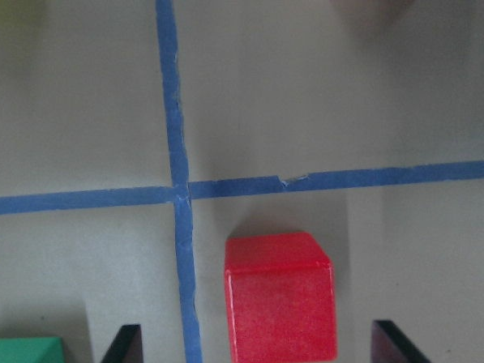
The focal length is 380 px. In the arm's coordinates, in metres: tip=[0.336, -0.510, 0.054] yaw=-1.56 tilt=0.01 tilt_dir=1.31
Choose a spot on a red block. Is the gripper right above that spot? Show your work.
Red block: pixel (279, 283)
Going straight down, the gripper lands at: (252, 319)
Offset right in the image ≈ 0.012 m
Offset up in the image ≈ 0.017 m
Image right, in the arm's axes = (cos(yaw), sin(yaw)) = (cos(-1.56), sin(-1.56)) = (0.011, -1.000)
Image up, in the arm's axes = (-sin(yaw), cos(yaw)) = (1.000, 0.011)
Move = offset right × image right + offset up × image up = 0.012 × (0.011, -1.000) + 0.017 × (1.000, 0.011) = (0.017, -0.012) m
Goal = tip + move = (0.336, -0.510) + (0.017, -0.012) = (0.353, -0.522) m
Distance to move = √(0.017² + (-0.012)²) = 0.021 m
Lined up (within 0.02 m)? 0.021 ≥ 0.02, so no
